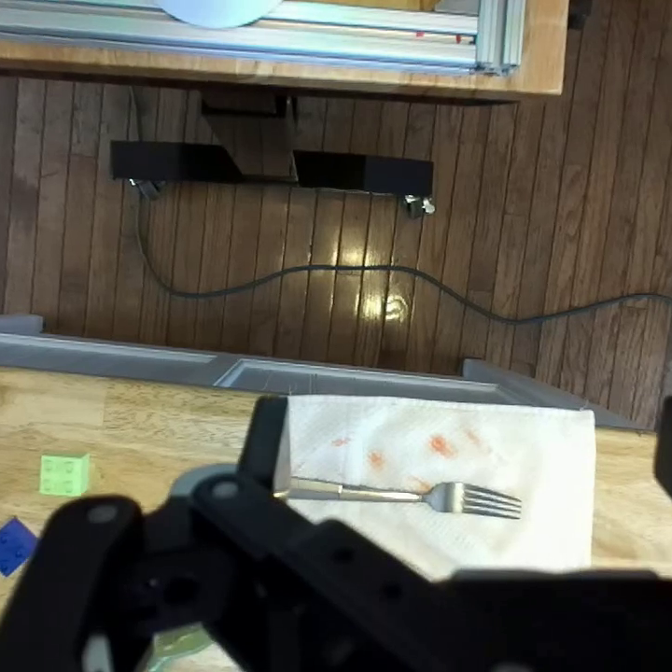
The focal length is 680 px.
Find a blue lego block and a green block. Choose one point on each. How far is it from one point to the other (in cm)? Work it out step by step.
Blue lego block: pixel (8, 549), depth ≈ 55.9 cm
Green block: pixel (63, 469), depth ≈ 56.4 cm
Offset across the image ≈ 7.6 cm
Depth offset = 56.4 − 55.9 = 0.5 cm
Total distance = √(offset across the image² + depth offset²) = √(7.6² + 0.5²) = 7.6 cm
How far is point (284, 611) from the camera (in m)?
0.094
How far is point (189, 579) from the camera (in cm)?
11.2
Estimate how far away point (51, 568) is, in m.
0.096
